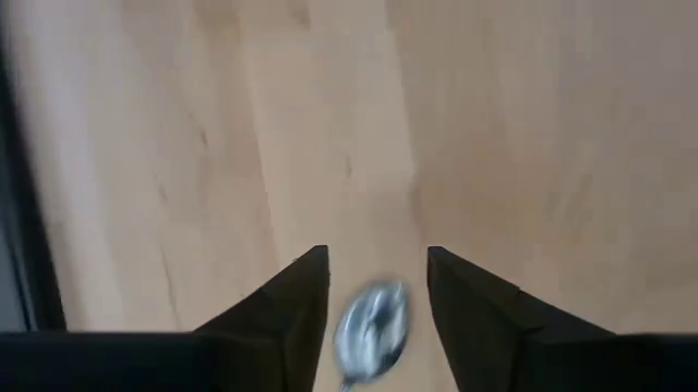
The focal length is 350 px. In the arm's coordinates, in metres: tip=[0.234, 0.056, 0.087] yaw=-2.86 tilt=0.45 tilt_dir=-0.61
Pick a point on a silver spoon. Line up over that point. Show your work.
Silver spoon: at (374, 322)
Going straight down, the gripper lands at: (419, 232)
Gap right in the image ≈ -0.027 m
Gap up in the image ≈ -0.054 m
Image right, in the arm's axes = (cos(yaw), sin(yaw)) = (cos(-2.86), sin(-2.86)) = (-0.961, -0.278)
Image up, in the arm's axes = (-sin(yaw), cos(yaw)) = (0.278, -0.961)
Move = gap right × image right + gap up × image up = -0.027 × (-0.961, -0.278) + (-0.054) × (0.278, -0.961) = (0.011, 0.059) m
Target = tip + move = (0.234, 0.056) + (0.011, 0.059) = (0.245, 0.115) m
Distance to move = √(0.011² + 0.059²) = 0.060 m
Already lined up (within 0.02 m)? 0.060 ≥ 0.02, so no
